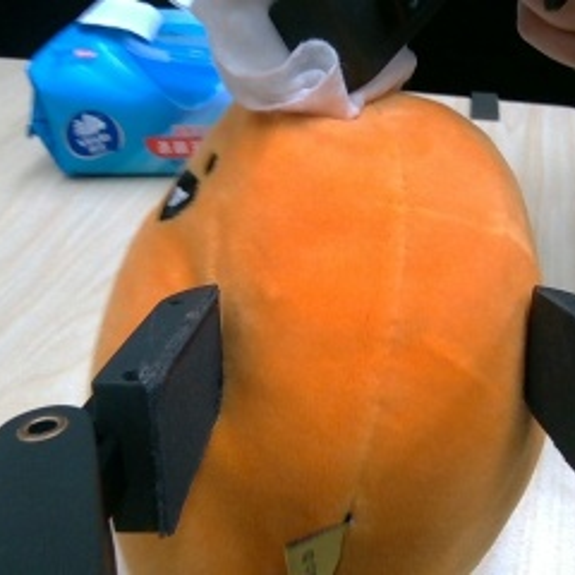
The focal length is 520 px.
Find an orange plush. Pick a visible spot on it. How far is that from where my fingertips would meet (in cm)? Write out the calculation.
Where the fingertips would meet: at (372, 322), depth ≈ 11.4 cm
Orange plush: at (348, 221), depth ≈ 8.5 cm
Ahead = object depth - fingertip depth = 8.5 - 11.4 = -2.9 cm
Right of the fingertips ≈ -0.6 cm
Down from the fingertips ≈ -1.8 cm
Straight-line distance = √(ahead² + right² + down²) = √((-2.9)² + (-0.6)² + (-1.8)²) = 3.5 cm
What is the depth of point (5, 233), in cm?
28.9
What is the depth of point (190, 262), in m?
0.097
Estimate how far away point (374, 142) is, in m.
0.090
